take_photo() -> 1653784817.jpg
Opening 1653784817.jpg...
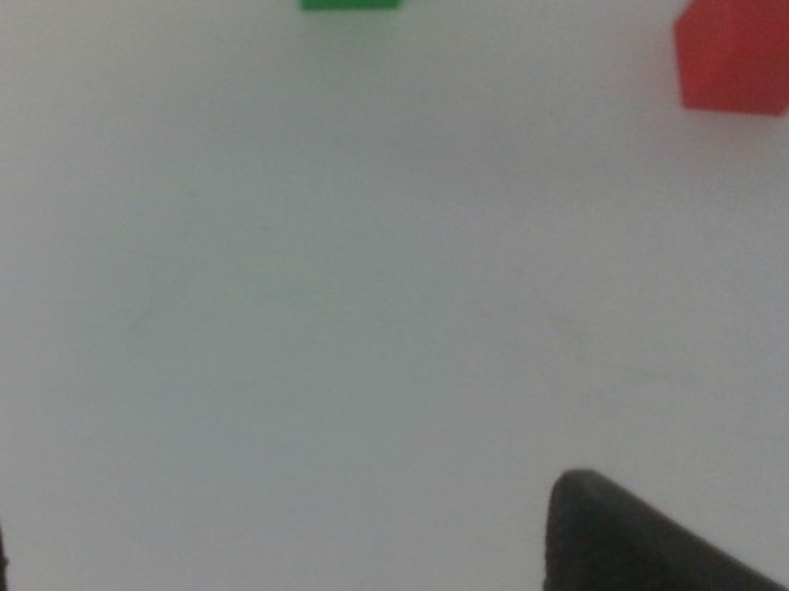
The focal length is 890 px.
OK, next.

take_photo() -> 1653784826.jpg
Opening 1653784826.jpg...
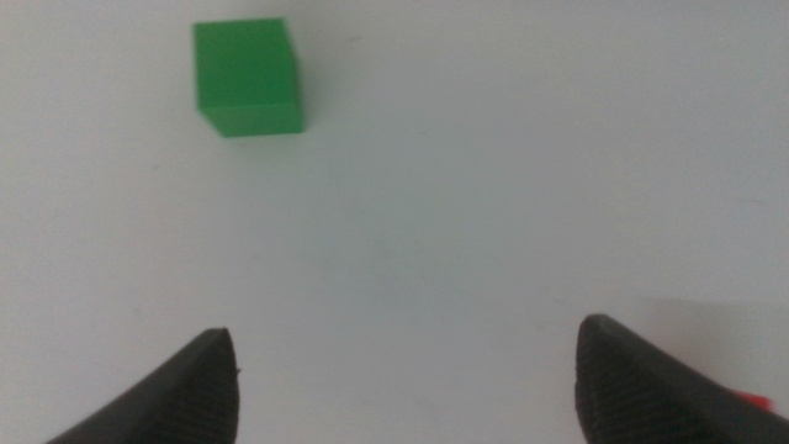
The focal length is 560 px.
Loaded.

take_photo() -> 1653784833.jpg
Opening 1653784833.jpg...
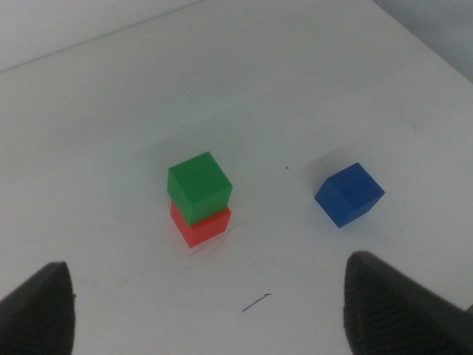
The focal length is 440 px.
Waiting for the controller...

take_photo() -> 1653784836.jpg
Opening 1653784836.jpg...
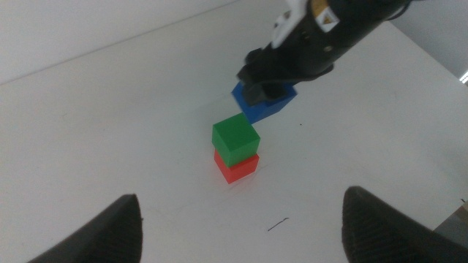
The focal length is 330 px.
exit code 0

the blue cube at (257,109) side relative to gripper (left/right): right
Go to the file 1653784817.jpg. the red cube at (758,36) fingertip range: 37 centimetres
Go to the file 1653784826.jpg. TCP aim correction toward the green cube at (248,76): 8 centimetres left; 3 centimetres up
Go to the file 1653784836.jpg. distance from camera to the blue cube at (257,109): 37 centimetres
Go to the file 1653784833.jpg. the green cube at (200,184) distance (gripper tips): 33 centimetres
